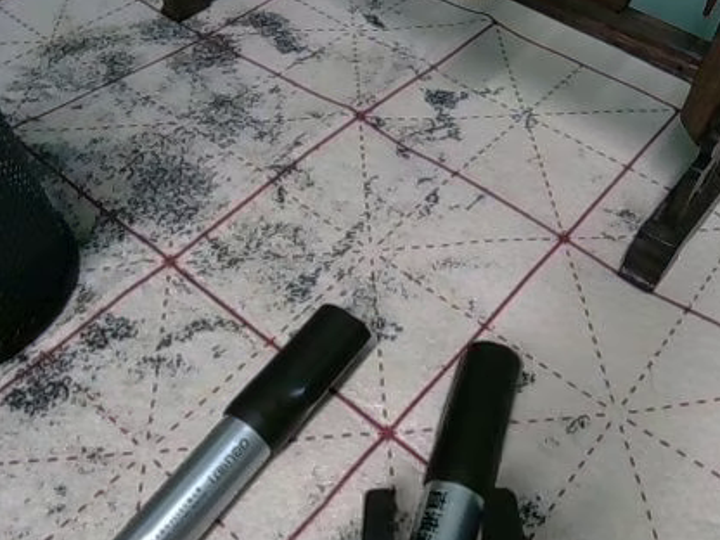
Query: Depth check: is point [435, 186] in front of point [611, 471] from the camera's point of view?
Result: No
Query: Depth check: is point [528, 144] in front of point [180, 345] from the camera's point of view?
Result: No
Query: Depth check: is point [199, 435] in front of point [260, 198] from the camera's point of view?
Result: Yes
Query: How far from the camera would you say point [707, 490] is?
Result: 0.185 metres
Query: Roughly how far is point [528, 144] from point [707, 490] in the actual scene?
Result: 0.152 metres
